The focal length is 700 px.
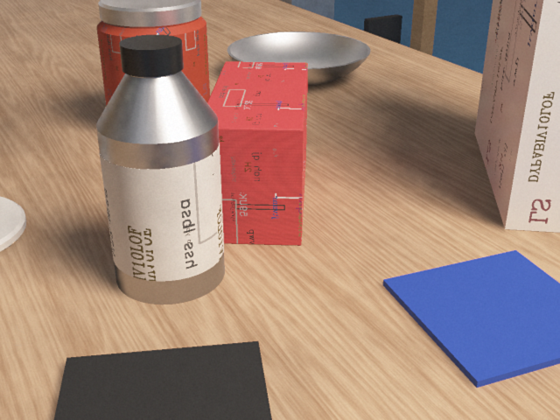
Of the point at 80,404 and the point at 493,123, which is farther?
the point at 493,123

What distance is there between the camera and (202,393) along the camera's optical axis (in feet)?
1.003

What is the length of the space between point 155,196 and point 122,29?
235mm

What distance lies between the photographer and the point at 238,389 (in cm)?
30.8

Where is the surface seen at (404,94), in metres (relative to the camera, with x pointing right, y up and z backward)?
(0.122, 0.113, -0.684)

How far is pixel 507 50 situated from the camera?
0.468 metres

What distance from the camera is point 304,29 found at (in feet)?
3.024

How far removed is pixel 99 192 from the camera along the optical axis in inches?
19.39

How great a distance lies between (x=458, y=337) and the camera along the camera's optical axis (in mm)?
342

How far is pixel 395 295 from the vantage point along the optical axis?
37.6 cm

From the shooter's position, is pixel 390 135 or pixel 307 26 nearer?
pixel 390 135

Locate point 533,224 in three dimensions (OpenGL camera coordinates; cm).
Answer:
(15.9, -0.9, -44.0)

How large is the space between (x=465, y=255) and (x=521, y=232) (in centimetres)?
5.1

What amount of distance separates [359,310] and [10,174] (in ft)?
0.971

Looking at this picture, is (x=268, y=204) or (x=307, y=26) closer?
(x=268, y=204)

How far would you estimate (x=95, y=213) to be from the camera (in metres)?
0.466

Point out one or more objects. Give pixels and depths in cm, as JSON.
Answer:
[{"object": "tile", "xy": [486, 314], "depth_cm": 35.9}, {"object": "bottle", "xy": [161, 177], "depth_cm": 33.9}, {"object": "box", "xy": [262, 150], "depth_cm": 39.9}, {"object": "bowl", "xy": [304, 52], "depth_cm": 77.9}]

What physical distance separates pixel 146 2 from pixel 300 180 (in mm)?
229
